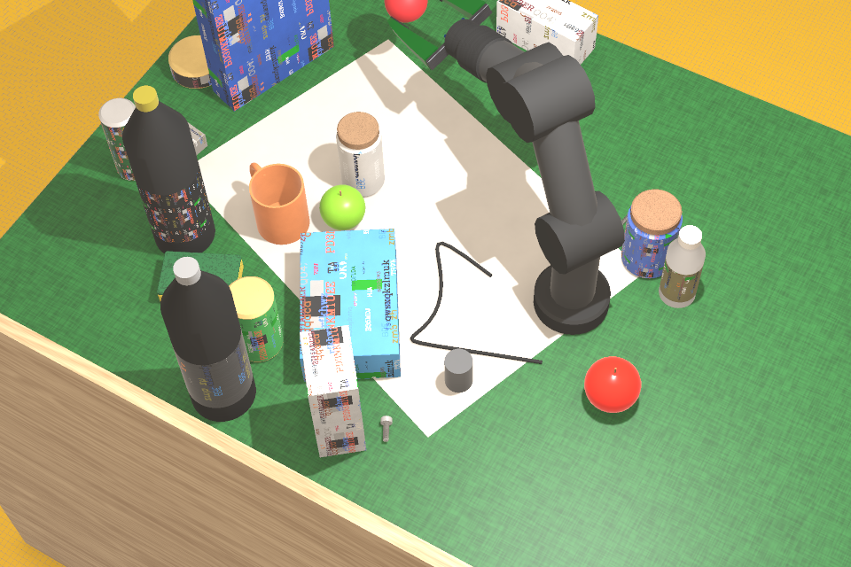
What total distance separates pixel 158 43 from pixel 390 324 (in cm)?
152.2

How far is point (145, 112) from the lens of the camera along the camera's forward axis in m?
1.83

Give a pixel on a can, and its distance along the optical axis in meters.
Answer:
[257,317], 1.876 meters

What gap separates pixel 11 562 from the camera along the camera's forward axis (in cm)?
257.5

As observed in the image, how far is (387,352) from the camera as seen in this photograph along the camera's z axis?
190.4 centimetres

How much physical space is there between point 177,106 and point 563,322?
0.70 meters

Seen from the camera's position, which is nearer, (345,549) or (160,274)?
(345,549)

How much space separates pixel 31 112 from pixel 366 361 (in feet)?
4.95

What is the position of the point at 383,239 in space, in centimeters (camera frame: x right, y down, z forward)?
(-5.8, -6.1, 200.0)

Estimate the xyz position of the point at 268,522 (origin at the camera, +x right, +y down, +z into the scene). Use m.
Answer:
(-0.185, 0.281, 1.704)

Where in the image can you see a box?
[548, 26]

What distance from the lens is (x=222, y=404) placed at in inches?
74.29

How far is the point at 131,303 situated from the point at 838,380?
0.97m

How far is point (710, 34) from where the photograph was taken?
319.8 centimetres

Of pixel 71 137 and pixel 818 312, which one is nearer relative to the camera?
pixel 818 312

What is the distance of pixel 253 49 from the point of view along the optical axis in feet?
7.02

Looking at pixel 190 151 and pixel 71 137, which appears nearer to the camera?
pixel 190 151

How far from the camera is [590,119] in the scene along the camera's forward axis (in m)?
2.19

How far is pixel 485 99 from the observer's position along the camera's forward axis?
2.21 metres
